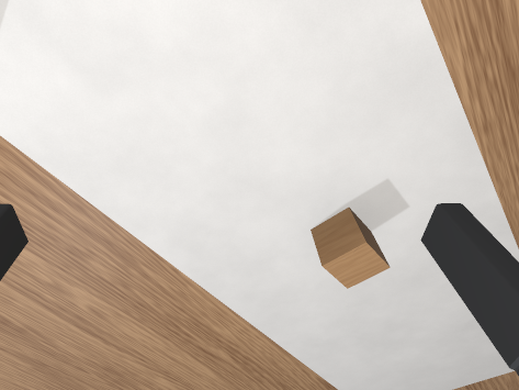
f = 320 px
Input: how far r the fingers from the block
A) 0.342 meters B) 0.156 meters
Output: B) 0.156 meters
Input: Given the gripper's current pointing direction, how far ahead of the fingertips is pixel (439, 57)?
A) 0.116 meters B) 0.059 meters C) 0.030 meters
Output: A) 0.116 meters
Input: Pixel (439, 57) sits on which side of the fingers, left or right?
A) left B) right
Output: B) right
